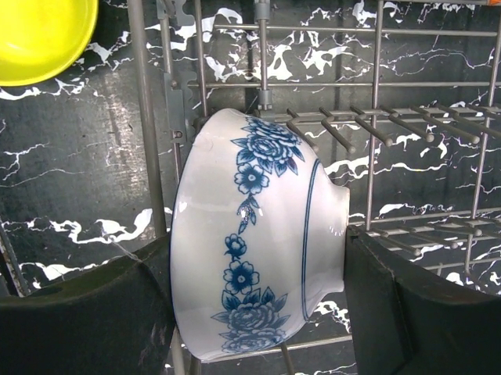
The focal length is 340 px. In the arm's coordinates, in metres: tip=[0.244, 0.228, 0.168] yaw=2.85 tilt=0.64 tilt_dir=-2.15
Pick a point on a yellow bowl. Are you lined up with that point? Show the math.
Yellow bowl: pixel (19, 38)
Spot straight below the gripper: (266, 231)
Offset right in the picture: about -0.146 m
Offset up in the picture: about 0.097 m
Picture right, in the arm's axes = (cos(yaw), sin(yaw)) = (cos(2.85), sin(2.85)) = (-0.958, 0.287)
Picture up, in the arm's axes = (-sin(yaw), cos(yaw)) = (-0.287, -0.958)
Move = offset right * picture right + offset up * picture up = -0.146 * (-0.958, 0.287) + 0.097 * (-0.287, -0.958) = (0.112, -0.135) m
Target = tip + move = (0.244, 0.228) + (0.112, -0.135) = (0.356, 0.093) m
Distance to move = sqrt(0.112^2 + (-0.135)^2) = 0.175 m
Lined up (within 0.02 m)? 0.175 >= 0.02, so no
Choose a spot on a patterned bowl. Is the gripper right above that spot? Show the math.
Patterned bowl: pixel (261, 211)
Spot straight below the gripper: (266, 231)
Offset right in the picture: about -0.007 m
Offset up in the picture: about 0.019 m
Picture right, in the arm's axes = (cos(yaw), sin(yaw)) = (cos(2.85), sin(2.85)) = (-0.958, 0.287)
Picture up, in the arm's axes = (-sin(yaw), cos(yaw)) = (-0.287, -0.958)
Move = offset right * picture right + offset up * picture up = -0.007 * (-0.958, 0.287) + 0.019 * (-0.287, -0.958) = (0.001, -0.020) m
Target = tip + move = (0.244, 0.228) + (0.001, -0.020) = (0.245, 0.208) m
Distance to move = sqrt(0.001^2 + (-0.020)^2) = 0.02002 m
Lined up (within 0.02 m)? 0.02002 >= 0.02, so no
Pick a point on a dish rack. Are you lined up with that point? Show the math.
Dish rack: pixel (450, 230)
Spot straight below the gripper: (266, 231)
Offset right in the picture: about 0.223 m
Offset up in the picture: about -0.079 m
Picture right, in the arm's axes = (cos(yaw), sin(yaw)) = (cos(2.85), sin(2.85)) = (-0.958, 0.287)
Picture up, in the arm's axes = (-sin(yaw), cos(yaw)) = (-0.287, -0.958)
Move = offset right * picture right + offset up * picture up = 0.223 * (-0.958, 0.287) + (-0.079) * (-0.287, -0.958) = (-0.191, 0.140) m
Target = tip + move = (0.244, 0.228) + (-0.191, 0.140) = (0.053, 0.368) m
Distance to move = sqrt((-0.191)^2 + 0.140^2) = 0.237 m
Lined up (within 0.02 m)? 0.237 >= 0.02, so no
